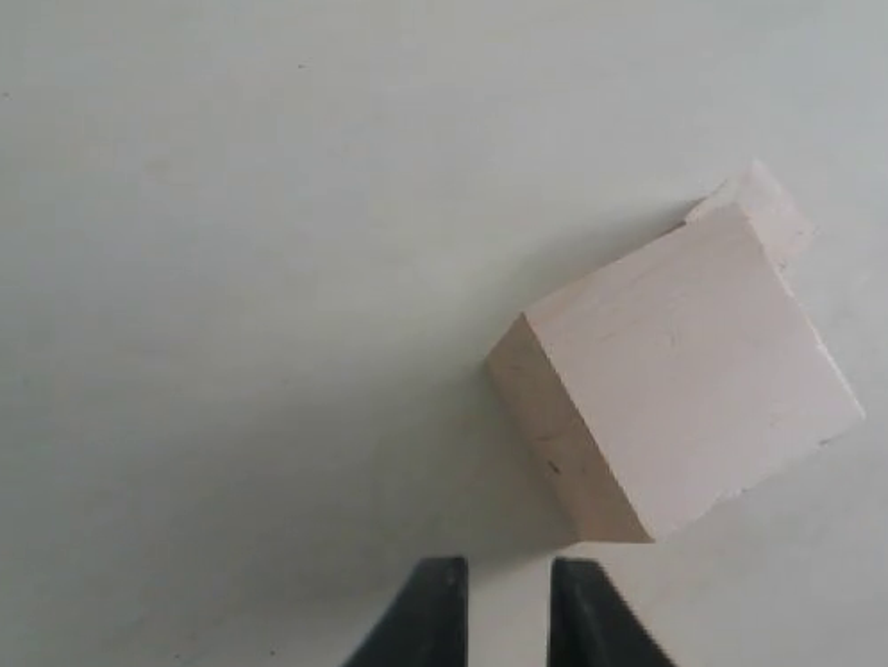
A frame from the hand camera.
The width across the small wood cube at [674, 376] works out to 9.9 centimetres.
